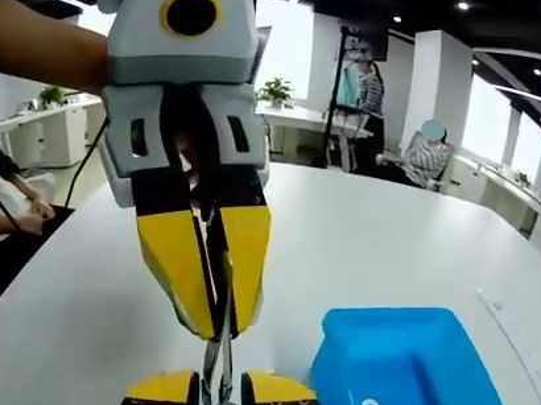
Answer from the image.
point (x=41, y=143)-point (x=318, y=100) closer to camera = point (x=41, y=143)
point (x=304, y=91) z-depth (meters) = 4.07
point (x=413, y=296) farther than point (x=263, y=223) by (meters) = 0.16
camera depth of point (x=453, y=181) (meters) = 3.00
point (x=161, y=93) observed depth (meters) = 0.12
range point (x=304, y=91) to point (x=453, y=181) (meters) = 2.47
point (x=413, y=296) to point (x=318, y=100) dist (meters) = 4.22
